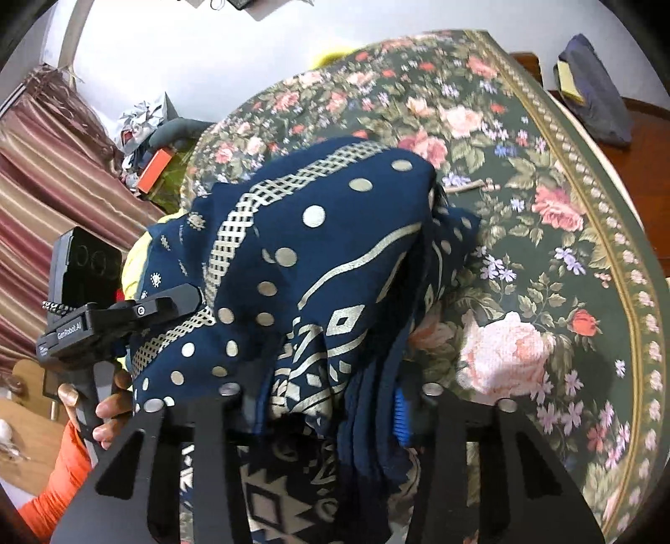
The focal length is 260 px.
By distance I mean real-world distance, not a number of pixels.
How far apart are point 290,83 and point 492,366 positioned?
612 millimetres

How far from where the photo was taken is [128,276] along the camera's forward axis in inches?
20.72

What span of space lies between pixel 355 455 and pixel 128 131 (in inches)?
76.03

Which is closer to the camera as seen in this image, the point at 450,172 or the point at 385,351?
the point at 385,351

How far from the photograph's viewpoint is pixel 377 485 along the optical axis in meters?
0.075

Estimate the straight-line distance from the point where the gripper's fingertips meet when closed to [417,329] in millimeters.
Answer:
52

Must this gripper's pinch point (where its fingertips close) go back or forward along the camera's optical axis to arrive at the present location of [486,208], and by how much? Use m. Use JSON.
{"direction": "forward", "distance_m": 0.051}

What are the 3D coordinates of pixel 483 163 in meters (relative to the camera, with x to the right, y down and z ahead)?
(0.156, -0.113, 0.206)

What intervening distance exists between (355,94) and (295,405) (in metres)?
0.380

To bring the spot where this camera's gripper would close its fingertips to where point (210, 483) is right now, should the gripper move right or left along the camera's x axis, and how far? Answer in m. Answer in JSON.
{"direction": "left", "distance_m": 0.028}

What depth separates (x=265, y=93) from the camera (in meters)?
0.474

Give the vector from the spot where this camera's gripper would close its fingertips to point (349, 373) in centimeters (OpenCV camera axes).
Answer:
(0.7, 0.0, -3.6)

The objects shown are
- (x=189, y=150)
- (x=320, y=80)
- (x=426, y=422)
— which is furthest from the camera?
(x=189, y=150)

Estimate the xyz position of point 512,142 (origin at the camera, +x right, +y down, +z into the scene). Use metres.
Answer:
(0.197, -0.142, 0.193)

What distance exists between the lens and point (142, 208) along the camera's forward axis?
4.778 ft

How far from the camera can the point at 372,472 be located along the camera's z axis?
0.077 meters

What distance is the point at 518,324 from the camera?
4.48 inches

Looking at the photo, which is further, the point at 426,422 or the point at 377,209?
the point at 377,209

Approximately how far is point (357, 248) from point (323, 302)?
24 millimetres

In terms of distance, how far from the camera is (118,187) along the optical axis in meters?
1.323

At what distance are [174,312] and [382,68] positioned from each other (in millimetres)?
401

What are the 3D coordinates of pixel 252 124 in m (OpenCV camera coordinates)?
(-0.157, -0.321, 0.459)

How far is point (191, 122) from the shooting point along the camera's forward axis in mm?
1200

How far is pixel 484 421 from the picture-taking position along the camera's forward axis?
0.062m

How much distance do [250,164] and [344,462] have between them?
1.593 ft

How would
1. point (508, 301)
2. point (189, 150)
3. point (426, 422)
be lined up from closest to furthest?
point (426, 422)
point (508, 301)
point (189, 150)
